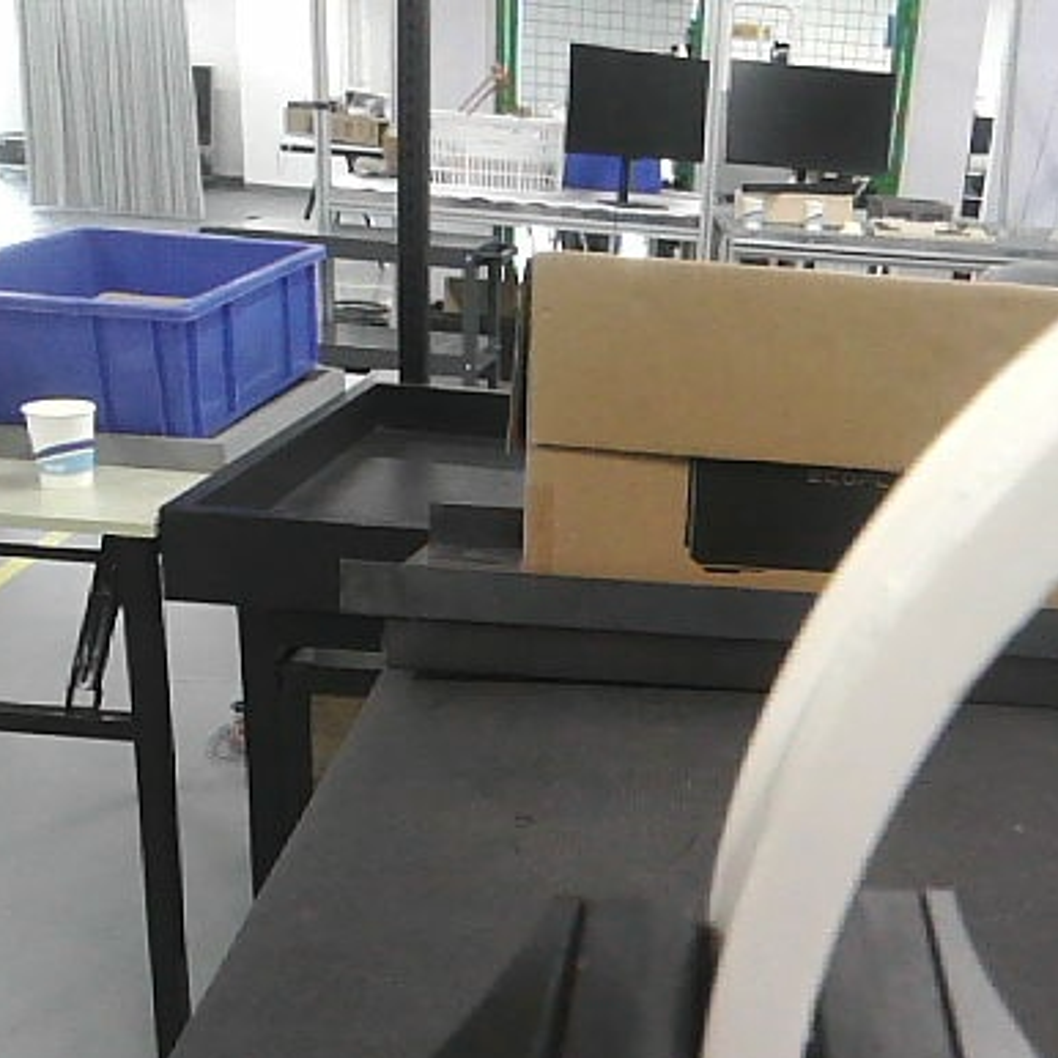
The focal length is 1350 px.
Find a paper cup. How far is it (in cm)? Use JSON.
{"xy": [58, 423], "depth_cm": 132.4}
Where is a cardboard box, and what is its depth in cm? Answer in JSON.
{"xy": [730, 412], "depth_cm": 89.3}
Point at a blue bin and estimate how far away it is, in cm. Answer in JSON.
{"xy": [182, 330], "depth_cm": 138.9}
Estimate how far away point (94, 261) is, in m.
1.701
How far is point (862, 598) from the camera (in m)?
0.083
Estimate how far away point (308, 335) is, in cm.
168.7
